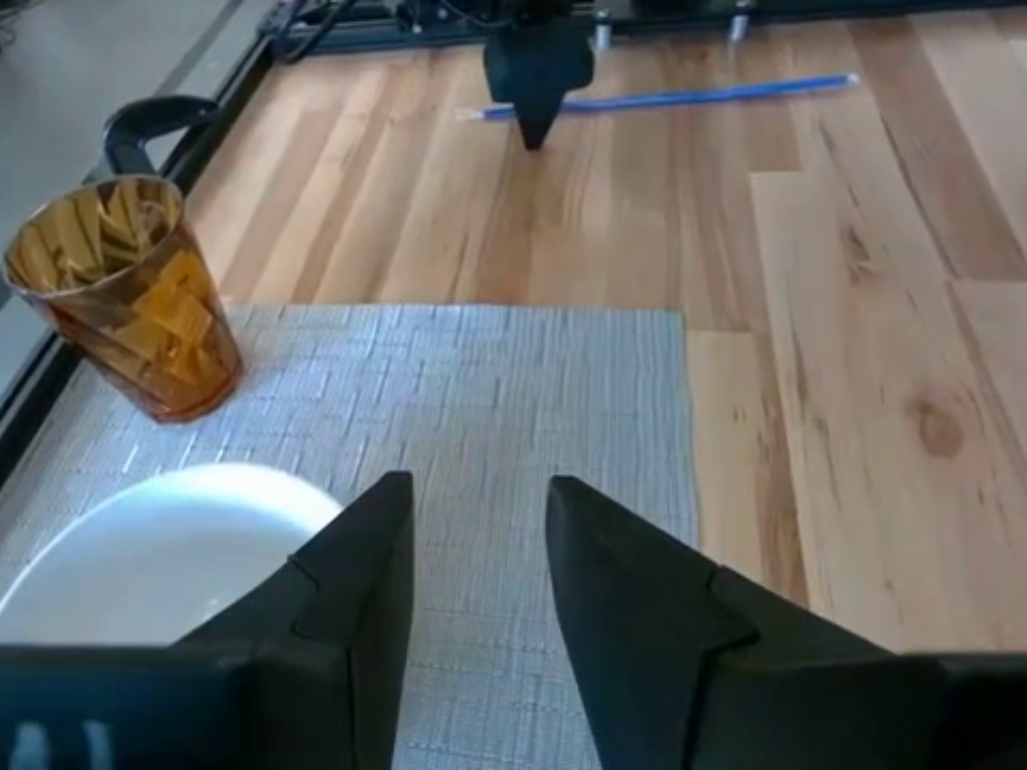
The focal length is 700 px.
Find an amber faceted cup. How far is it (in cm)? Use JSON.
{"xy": [135, 289], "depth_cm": 31.9}
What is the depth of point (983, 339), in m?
0.352
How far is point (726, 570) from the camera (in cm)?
7.5
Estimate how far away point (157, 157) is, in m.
0.584
